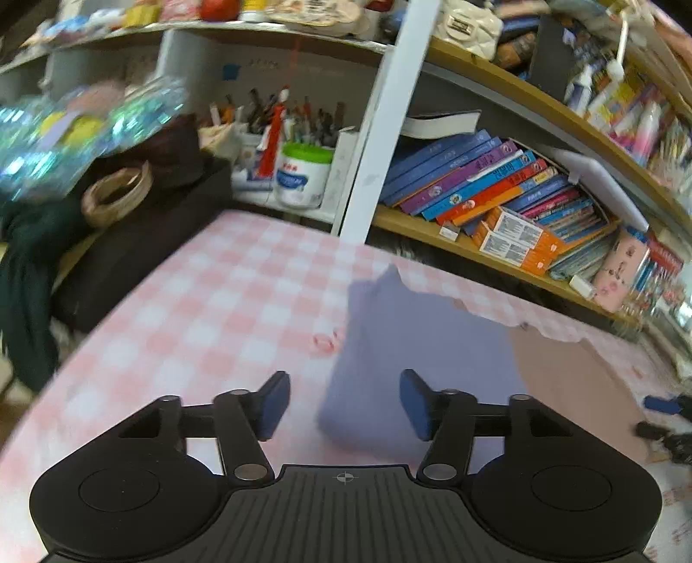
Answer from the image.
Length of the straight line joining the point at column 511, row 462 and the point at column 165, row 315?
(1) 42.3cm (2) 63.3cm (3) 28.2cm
(3) 28.2cm
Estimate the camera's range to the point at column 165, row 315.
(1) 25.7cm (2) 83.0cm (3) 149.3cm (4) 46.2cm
(1) 25.7cm
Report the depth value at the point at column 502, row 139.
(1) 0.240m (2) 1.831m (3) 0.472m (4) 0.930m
(3) 0.472m
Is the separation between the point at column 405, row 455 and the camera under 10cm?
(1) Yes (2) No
(2) No
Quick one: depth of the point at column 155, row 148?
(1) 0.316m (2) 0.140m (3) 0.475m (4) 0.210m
(1) 0.316m
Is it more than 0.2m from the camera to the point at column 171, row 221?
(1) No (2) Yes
(2) Yes
